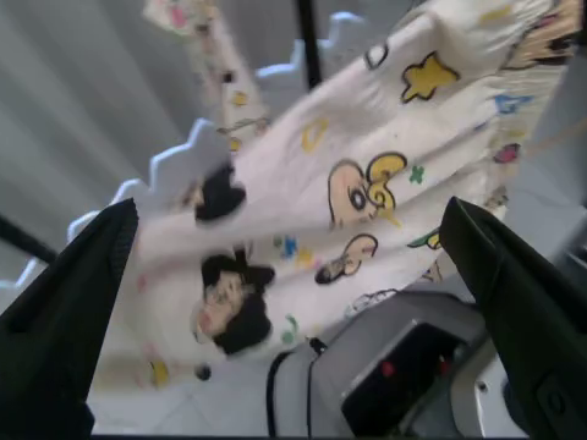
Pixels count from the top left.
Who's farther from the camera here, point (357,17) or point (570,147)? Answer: point (357,17)
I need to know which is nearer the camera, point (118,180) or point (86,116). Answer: point (86,116)
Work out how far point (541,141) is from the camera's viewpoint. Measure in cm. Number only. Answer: 137
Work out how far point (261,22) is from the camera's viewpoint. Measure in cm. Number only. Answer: 153
